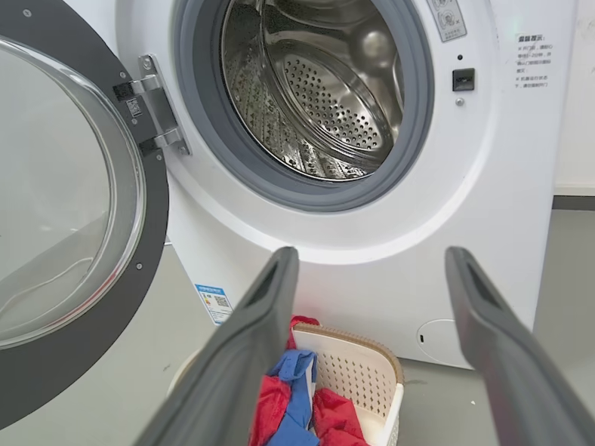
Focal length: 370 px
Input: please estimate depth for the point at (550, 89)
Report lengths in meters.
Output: about 0.316 m
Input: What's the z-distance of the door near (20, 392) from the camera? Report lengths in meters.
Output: about 0.446 m
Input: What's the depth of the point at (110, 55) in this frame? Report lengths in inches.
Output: about 20.2 in
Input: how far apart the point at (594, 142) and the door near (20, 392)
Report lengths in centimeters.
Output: about 114.8 cm
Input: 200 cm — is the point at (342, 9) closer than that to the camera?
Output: yes
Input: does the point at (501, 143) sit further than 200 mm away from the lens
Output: yes
